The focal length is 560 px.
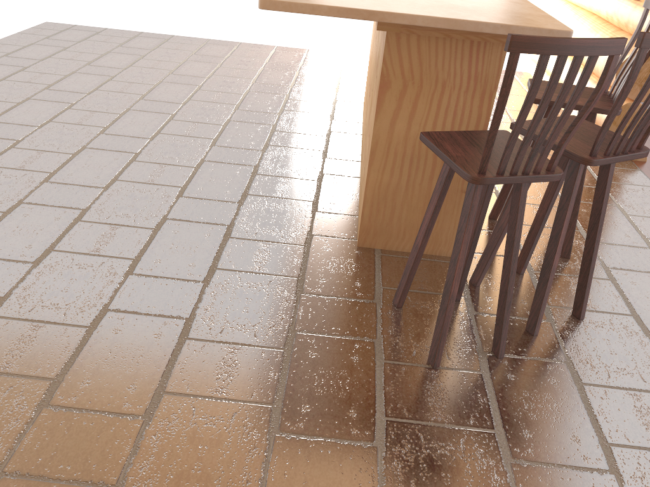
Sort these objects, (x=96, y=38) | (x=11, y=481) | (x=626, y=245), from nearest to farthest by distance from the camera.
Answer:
1. (x=11, y=481)
2. (x=626, y=245)
3. (x=96, y=38)

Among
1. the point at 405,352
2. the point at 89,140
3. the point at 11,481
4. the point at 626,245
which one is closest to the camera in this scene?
the point at 11,481

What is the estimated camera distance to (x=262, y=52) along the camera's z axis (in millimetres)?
6503

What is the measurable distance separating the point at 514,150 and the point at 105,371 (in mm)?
1758

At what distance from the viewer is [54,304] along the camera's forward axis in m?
2.45

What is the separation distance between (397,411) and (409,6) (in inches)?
62.4

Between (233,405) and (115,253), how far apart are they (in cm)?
117

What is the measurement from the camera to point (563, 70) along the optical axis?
5.46 meters

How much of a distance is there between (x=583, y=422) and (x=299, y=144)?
2796mm

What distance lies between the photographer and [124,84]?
5079 millimetres

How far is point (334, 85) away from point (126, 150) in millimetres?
2468

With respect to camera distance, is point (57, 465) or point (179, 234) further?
point (179, 234)

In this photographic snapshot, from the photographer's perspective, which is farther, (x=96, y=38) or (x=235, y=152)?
(x=96, y=38)

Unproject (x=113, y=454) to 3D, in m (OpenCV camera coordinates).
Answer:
(-0.69, 0.69, 1.84)

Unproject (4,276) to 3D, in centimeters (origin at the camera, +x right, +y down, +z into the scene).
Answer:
(-147, 15, 258)

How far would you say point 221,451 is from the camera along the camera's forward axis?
1.88 metres

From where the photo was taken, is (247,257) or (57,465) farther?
(247,257)

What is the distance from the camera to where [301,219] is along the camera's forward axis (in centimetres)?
326

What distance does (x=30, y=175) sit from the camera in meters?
3.44

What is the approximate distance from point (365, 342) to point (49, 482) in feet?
4.15

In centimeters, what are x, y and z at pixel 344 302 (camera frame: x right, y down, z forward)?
(9, 27, 263)

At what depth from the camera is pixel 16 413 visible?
194cm

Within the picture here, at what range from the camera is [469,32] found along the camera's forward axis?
7.61 feet
